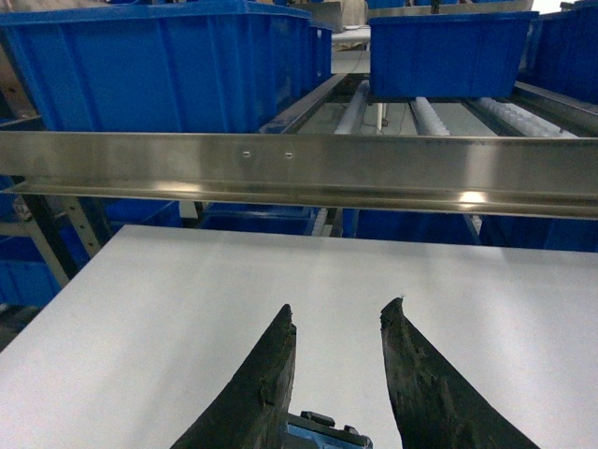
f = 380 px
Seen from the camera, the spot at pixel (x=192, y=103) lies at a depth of 48.6 centimeters.
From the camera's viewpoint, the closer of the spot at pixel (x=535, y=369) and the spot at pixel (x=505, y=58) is the spot at pixel (x=535, y=369).
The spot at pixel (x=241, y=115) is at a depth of 48.5 centimeters.
